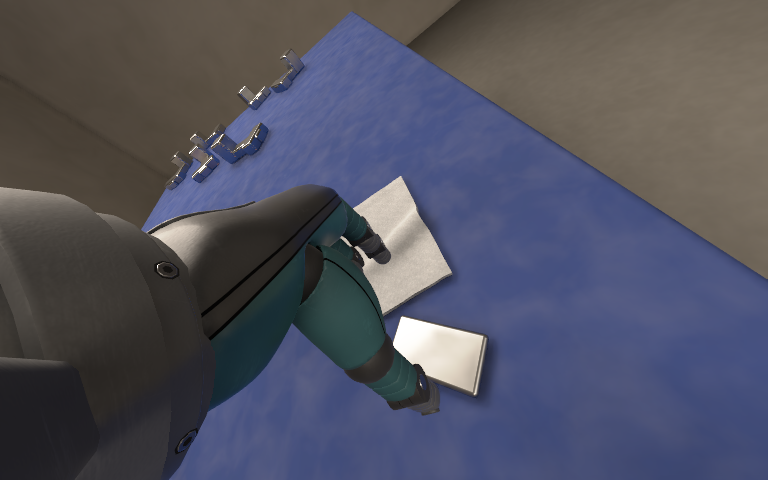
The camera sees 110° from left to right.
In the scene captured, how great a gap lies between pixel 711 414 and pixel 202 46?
11.787 ft

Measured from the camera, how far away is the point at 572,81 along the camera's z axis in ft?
4.508

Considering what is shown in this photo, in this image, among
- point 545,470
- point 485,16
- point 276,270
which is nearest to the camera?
point 276,270

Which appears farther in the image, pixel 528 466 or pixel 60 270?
pixel 528 466

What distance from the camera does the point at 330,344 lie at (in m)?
0.093

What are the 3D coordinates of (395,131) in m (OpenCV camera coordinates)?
(0.021, -0.200, 0.499)

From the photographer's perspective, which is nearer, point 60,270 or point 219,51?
point 60,270

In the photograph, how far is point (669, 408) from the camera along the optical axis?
6.23 inches

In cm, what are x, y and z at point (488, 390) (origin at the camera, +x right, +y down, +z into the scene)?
(8.1, 11.7, 21.1)

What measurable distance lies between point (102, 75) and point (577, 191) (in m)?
3.894

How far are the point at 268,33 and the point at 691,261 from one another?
133.00 inches

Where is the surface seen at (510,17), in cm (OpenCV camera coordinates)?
(94.9, -166.9, 203.5)

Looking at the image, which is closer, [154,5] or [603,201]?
[603,201]

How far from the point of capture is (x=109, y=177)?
269.2 cm

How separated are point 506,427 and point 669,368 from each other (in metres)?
0.107

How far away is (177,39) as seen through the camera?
2.471m

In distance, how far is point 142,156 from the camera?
3.061 meters

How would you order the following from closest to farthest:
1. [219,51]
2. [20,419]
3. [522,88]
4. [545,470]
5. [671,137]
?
[20,419]
[545,470]
[671,137]
[522,88]
[219,51]

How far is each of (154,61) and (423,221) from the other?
3.514 meters

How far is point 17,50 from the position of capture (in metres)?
2.293

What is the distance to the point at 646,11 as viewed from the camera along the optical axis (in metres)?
1.349

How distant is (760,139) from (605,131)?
0.405 m

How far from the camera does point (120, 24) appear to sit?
7.631ft
